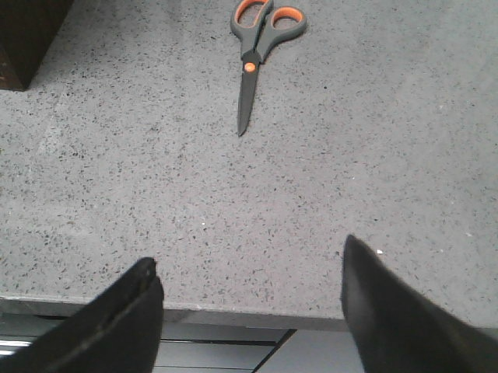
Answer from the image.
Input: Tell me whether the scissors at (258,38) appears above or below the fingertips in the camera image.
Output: above
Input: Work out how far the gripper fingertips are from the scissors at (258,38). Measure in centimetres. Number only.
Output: 33.2
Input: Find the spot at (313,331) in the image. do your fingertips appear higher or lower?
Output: higher
